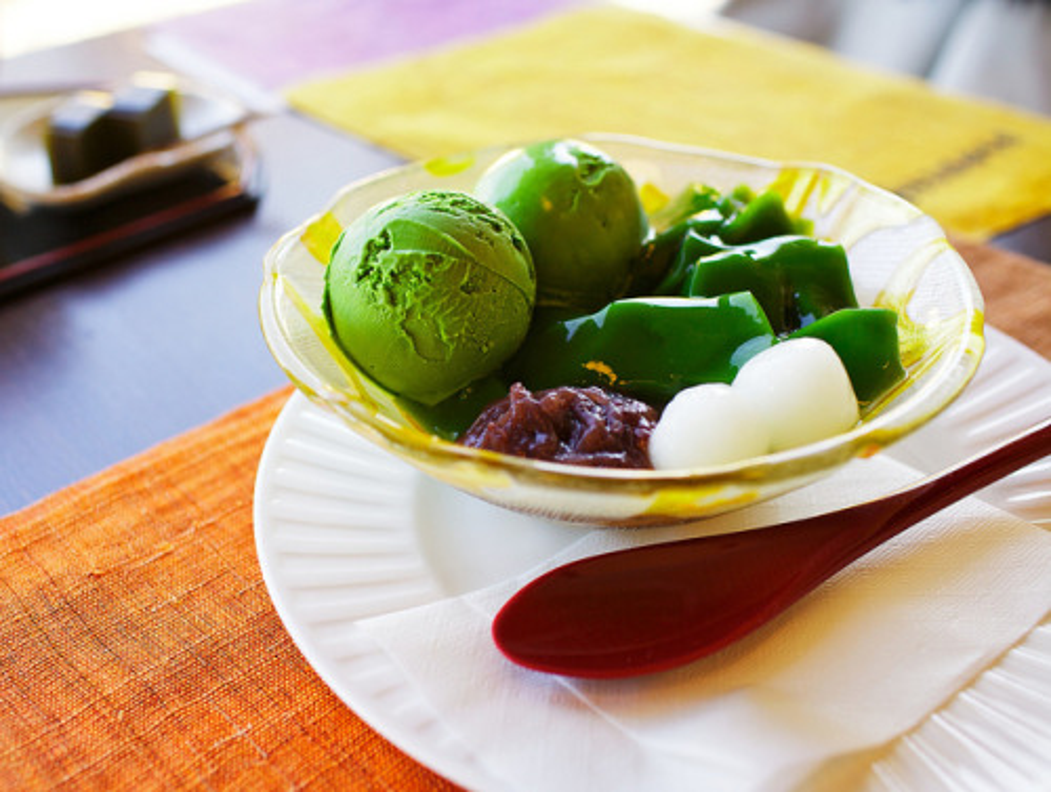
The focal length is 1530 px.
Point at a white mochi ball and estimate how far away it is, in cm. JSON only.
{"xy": [799, 391], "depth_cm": 30.4}
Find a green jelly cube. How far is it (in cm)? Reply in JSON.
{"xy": [646, 345], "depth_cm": 33.0}
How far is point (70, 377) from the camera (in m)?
0.396
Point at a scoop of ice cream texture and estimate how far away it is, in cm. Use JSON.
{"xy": [429, 293], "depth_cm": 32.9}
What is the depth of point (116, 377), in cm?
39.7
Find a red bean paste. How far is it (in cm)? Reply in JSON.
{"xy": [568, 427], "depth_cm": 30.5}
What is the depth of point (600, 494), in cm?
27.6
